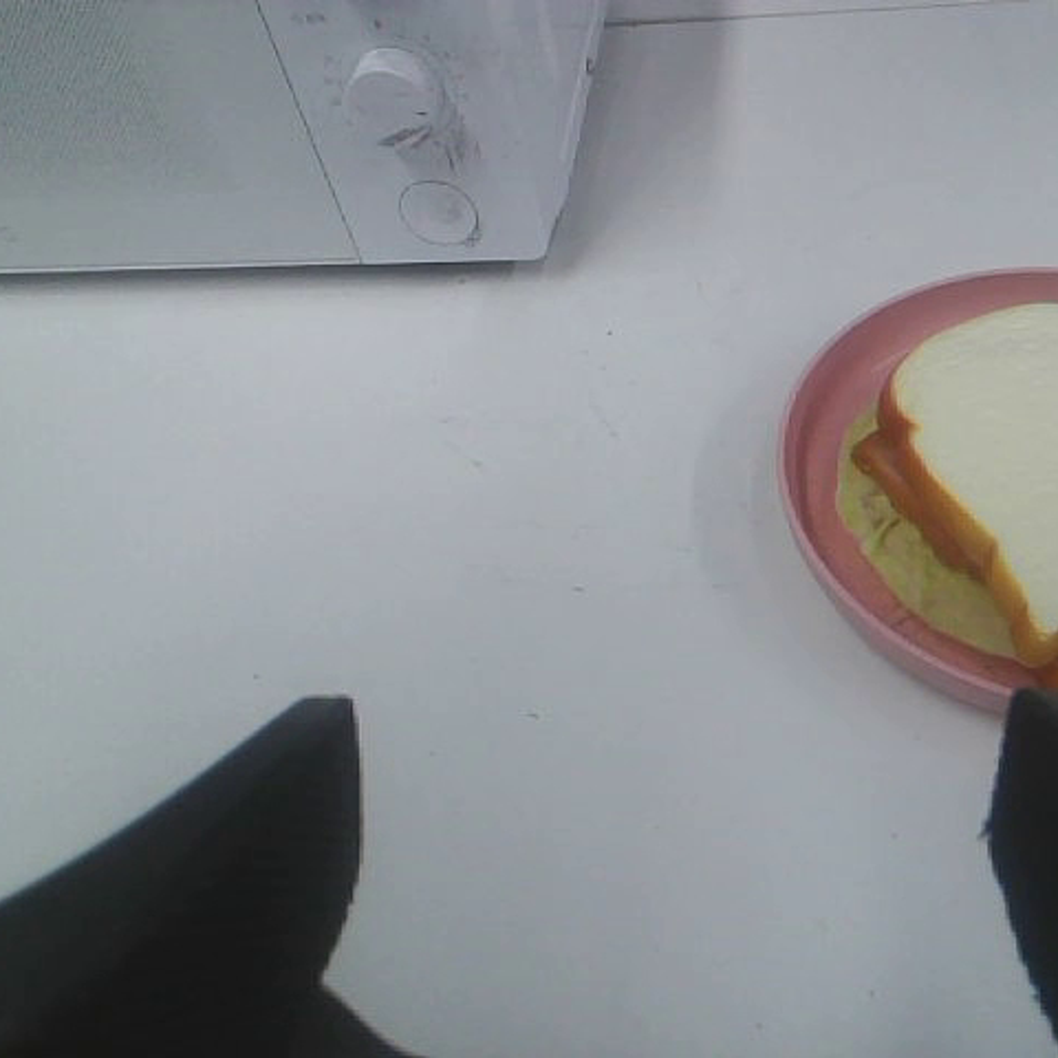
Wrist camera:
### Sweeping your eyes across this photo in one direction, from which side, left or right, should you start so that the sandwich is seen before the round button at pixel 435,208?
right

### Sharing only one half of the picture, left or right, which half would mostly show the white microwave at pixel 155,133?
left

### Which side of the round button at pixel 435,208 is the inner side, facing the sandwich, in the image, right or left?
right

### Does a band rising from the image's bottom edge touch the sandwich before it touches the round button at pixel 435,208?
yes

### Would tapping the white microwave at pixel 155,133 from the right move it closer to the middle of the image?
no

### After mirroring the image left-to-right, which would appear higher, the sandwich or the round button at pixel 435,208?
the round button

